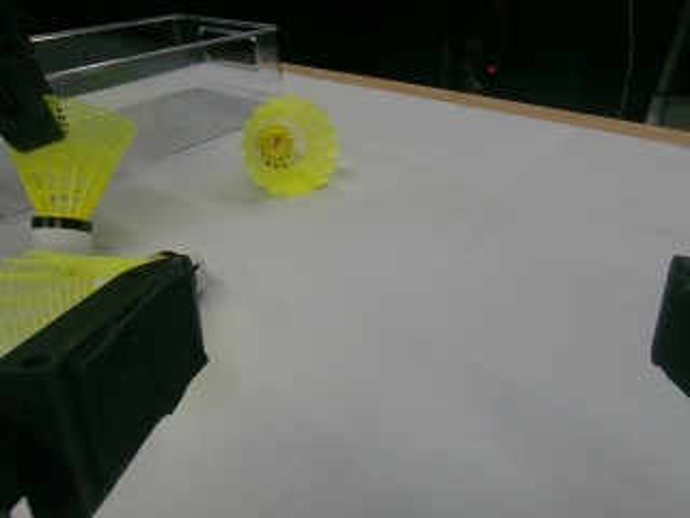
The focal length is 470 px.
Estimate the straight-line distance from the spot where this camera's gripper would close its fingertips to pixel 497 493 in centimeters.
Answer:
8.2

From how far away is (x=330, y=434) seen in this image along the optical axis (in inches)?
6.62

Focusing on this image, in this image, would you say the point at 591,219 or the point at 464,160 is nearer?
the point at 591,219

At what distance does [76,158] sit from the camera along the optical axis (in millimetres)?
260

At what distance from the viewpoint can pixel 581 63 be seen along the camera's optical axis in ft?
4.913

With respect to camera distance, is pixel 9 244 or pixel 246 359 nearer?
pixel 246 359

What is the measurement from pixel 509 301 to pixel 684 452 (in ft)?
0.299

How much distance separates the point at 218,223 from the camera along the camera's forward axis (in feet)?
0.965

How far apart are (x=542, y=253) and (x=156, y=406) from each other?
22.3 cm

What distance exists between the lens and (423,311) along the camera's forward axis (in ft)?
0.711

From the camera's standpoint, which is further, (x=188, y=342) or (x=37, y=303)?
(x=37, y=303)

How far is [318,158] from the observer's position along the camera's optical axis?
1.060 ft

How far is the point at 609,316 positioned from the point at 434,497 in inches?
4.77

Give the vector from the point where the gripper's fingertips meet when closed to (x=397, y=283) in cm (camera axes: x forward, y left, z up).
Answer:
(12.4, -0.8, -0.6)

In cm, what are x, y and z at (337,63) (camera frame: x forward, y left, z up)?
(139.8, 2.0, 58.0)

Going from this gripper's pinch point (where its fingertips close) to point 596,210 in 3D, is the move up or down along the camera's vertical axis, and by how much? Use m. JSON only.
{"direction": "up", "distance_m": 0.037}

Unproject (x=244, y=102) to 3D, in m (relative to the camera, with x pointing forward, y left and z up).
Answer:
(0.415, 0.086, 0.136)

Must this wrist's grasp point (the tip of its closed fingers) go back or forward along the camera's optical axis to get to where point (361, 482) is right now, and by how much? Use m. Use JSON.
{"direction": "forward", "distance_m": 0.042}

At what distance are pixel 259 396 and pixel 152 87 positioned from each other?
260 mm

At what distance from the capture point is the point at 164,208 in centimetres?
31.3

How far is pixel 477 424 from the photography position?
16.7 centimetres

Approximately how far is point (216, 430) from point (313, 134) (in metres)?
0.209

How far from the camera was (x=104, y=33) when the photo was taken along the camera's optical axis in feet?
1.447

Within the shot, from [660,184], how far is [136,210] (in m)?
0.353

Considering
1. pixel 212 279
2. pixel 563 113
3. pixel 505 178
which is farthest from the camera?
pixel 563 113

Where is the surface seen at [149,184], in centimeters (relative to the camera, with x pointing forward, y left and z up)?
(34.5, 13.7, 5.3)

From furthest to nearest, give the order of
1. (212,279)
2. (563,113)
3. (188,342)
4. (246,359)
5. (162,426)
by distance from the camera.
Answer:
(563,113), (212,279), (246,359), (162,426), (188,342)
